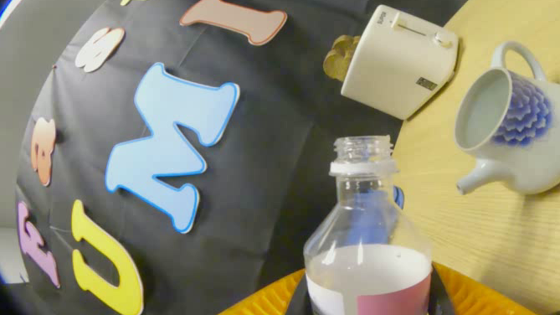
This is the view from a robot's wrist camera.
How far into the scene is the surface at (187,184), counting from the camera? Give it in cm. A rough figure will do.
55 centimeters.
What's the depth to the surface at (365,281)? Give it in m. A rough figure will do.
0.09 meters.
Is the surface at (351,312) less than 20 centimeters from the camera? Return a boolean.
True
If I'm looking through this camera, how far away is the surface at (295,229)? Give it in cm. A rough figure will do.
52 centimeters.
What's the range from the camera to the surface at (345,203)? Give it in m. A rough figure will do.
0.11 meters.
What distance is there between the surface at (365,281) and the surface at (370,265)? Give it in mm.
7 millimeters.
